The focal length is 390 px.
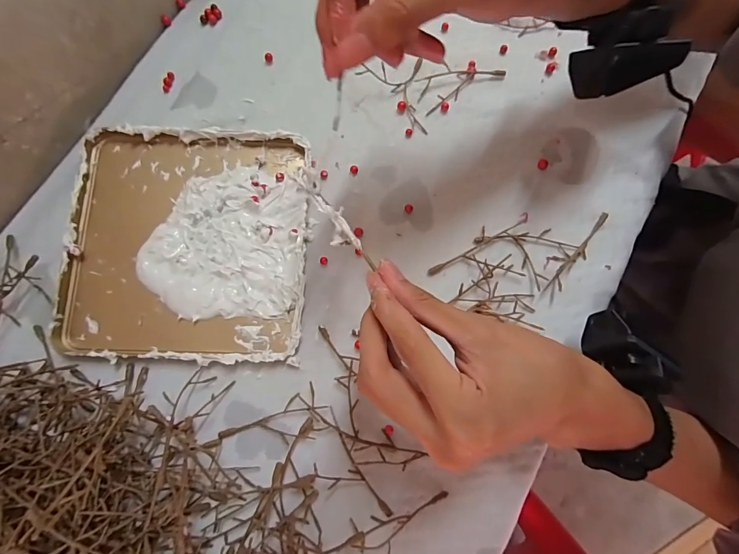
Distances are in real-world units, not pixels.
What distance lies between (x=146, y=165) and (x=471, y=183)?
0.915ft

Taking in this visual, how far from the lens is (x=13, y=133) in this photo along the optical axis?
1.025 ft

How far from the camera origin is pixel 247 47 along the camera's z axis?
36.8 centimetres

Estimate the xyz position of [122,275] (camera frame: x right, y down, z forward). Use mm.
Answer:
(-200, -1, 318)

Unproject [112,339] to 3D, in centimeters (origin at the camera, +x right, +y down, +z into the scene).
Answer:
(-20.2, 4.9, 30.9)

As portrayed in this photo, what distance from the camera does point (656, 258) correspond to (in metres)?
0.428

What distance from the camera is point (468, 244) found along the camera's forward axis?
0.326m

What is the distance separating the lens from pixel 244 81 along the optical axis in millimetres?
357

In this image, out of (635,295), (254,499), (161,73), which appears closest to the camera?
(254,499)

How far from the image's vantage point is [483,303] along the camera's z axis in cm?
30.4

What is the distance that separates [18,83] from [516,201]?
15.83 inches

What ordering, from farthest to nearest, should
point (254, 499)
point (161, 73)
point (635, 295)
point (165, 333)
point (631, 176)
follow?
point (635, 295) > point (161, 73) > point (631, 176) > point (165, 333) > point (254, 499)

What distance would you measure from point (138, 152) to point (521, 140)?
0.334 metres

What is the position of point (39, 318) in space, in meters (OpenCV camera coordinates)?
(-0.259, 0.032, 0.308)

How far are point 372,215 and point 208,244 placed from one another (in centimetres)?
13.8

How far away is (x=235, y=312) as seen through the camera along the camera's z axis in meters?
0.312

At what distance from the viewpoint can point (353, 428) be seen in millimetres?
288

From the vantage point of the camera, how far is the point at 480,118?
0.351m

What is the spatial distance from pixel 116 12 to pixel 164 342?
0.290m

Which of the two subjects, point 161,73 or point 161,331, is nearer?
point 161,331

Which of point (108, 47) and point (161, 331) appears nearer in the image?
point (161, 331)

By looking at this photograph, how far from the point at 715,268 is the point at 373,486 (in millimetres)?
311

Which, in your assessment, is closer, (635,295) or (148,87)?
(148,87)
